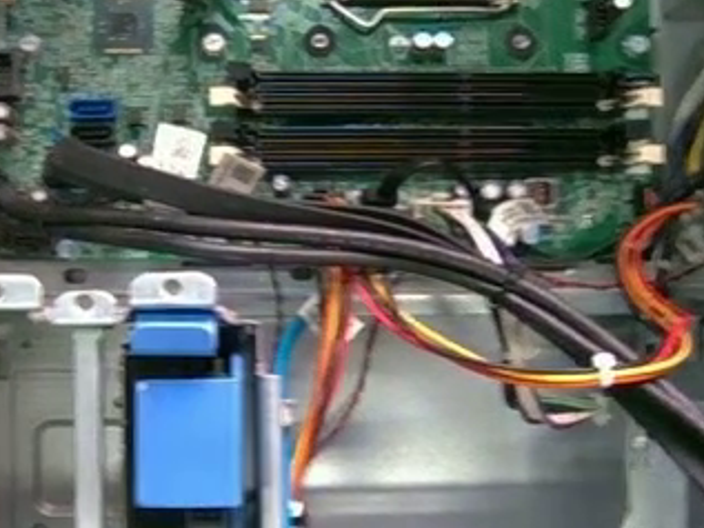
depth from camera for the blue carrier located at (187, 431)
Approximately 0.174 m.
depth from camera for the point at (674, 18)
Approximately 0.352 m.
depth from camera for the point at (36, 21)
Approximately 0.311 m.
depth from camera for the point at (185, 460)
Approximately 0.174 m.
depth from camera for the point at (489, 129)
Approximately 0.324 m.
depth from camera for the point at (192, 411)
Approximately 0.175 m.
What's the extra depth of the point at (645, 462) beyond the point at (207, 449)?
Approximately 0.113 m.
